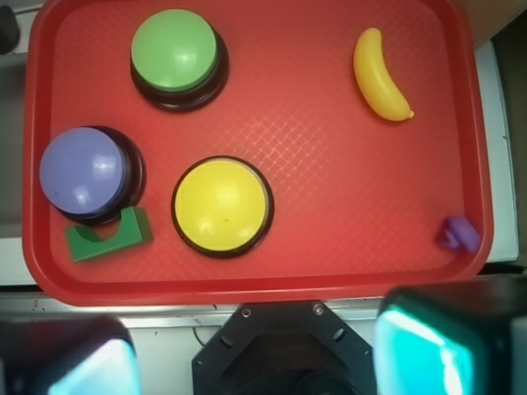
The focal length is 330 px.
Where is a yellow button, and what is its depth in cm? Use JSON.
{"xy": [219, 206], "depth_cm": 24.5}
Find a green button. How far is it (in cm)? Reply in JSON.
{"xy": [175, 51], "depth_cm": 25.2}
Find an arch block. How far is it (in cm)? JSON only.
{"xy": [107, 237], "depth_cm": 27.5}
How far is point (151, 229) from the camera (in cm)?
28.0
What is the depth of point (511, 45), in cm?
28.2
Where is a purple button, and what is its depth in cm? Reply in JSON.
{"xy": [83, 172], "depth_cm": 24.7}
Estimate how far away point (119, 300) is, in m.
0.264
